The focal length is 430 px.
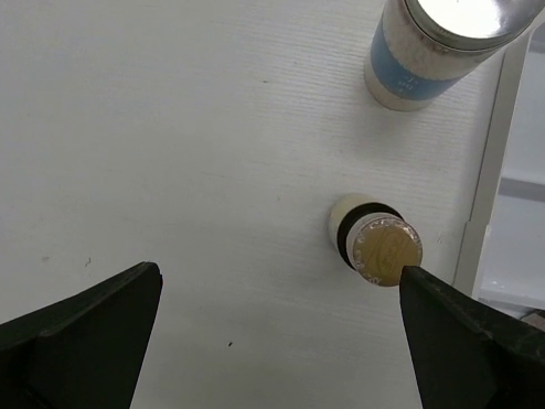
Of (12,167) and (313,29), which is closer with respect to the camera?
(313,29)

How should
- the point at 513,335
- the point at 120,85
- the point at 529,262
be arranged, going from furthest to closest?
the point at 120,85 > the point at 529,262 > the point at 513,335

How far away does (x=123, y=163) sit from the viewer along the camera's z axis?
1.098 ft

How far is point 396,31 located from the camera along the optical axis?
20.0 cm

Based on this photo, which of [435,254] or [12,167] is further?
[12,167]

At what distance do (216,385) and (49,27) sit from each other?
0.301 metres

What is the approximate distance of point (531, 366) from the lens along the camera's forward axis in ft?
0.205

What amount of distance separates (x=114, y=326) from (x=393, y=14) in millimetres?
174

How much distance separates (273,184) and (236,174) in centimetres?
2.8

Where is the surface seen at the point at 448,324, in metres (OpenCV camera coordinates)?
(0.041, 0.028, 0.098)

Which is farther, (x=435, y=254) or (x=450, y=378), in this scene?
(x=435, y=254)

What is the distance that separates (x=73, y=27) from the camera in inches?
13.23

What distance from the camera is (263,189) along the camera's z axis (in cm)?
32.4

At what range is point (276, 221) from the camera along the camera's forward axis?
1.061 ft

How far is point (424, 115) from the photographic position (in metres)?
0.311

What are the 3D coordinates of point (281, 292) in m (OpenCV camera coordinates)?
(0.007, 0.067, 0.324)

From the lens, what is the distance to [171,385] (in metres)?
0.336

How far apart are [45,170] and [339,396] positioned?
285 mm

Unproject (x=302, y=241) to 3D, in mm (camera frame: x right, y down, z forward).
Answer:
(23, 28, 322)

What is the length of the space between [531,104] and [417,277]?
0.791 feet

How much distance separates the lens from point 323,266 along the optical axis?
321 mm

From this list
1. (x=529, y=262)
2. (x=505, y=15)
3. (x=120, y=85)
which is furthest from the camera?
(x=120, y=85)

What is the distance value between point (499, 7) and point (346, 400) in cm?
27.7
